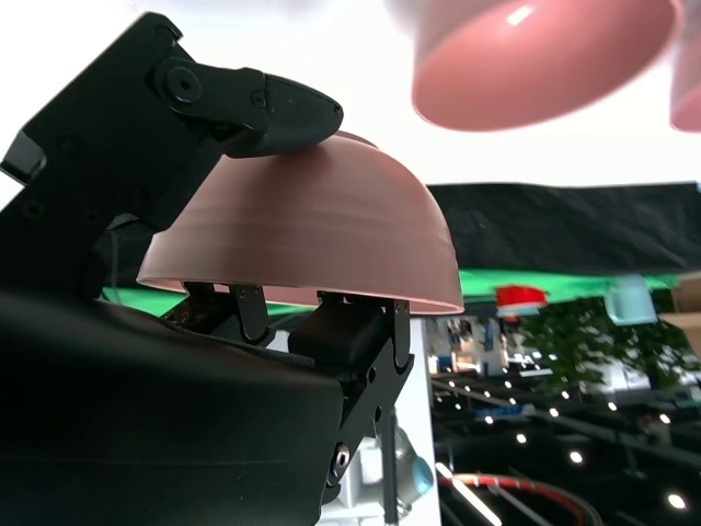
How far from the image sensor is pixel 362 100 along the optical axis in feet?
1.068

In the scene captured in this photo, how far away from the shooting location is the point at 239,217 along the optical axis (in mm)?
112

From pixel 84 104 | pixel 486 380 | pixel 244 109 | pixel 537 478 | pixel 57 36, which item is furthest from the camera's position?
pixel 486 380

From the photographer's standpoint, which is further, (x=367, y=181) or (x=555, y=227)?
(x=555, y=227)

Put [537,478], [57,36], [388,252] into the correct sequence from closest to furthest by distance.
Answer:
[388,252], [57,36], [537,478]

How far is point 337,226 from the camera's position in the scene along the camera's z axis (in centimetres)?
11.2

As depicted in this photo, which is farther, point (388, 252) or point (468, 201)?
point (468, 201)

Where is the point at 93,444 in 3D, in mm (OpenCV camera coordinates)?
(-34, 23, 56)

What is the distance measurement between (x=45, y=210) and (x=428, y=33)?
20.2cm

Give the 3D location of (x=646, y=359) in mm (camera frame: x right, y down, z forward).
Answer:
(2515, 806, 3661)

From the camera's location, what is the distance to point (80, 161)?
6.7 centimetres

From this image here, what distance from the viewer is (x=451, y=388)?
6610 mm

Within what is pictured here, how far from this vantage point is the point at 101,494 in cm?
5.6

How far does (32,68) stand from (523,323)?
3969 mm

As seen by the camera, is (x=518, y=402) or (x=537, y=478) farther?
(x=518, y=402)

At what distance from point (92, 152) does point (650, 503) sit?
575.9cm

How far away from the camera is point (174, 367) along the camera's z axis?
0.208 feet

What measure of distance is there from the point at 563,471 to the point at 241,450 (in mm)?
6093

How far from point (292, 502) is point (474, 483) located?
5956 mm

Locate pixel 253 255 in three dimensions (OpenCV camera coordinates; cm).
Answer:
(-2.5, -0.3, 10.8)

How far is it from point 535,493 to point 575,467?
26.41 inches

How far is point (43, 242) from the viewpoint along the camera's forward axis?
63 millimetres

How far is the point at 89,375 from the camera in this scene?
0.056 metres
